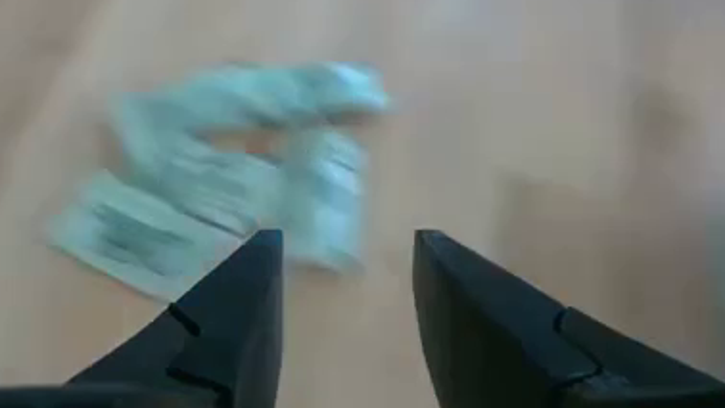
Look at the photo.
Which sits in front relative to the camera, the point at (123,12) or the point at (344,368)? point at (344,368)
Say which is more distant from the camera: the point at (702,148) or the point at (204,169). point at (702,148)
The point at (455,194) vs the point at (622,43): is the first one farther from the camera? No.
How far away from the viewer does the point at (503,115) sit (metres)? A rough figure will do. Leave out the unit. 0.25
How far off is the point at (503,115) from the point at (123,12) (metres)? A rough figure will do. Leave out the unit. 0.16
